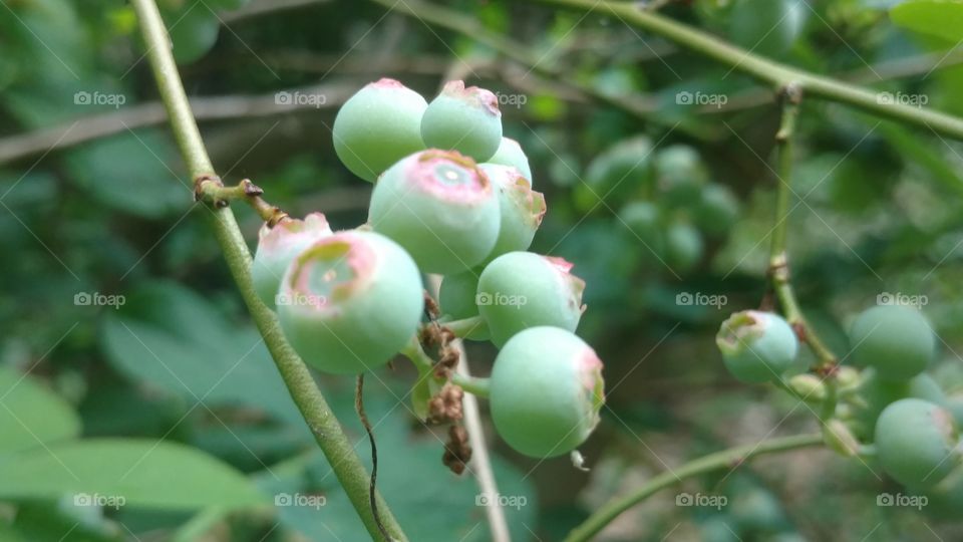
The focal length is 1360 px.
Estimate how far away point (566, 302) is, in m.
0.123
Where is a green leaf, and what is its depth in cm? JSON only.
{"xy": [194, 352], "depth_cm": 24.8}
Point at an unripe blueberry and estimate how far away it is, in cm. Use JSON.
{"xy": [350, 301], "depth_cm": 11.0}
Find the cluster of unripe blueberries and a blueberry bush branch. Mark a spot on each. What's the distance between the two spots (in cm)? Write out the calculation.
Cluster of unripe blueberries: at (448, 236), depth ≈ 11.8 cm
Blueberry bush branch: at (781, 231), depth ≈ 17.0 cm
Gap across the image ≈ 4.0 cm
Depth gap = 17.0 − 11.8 = 5.2 cm
Straight-line distance = √(gap across the image² + depth gap²) = √(4.0² + 5.2²) = 6.6 cm
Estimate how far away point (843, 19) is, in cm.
27.7
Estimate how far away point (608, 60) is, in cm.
33.3
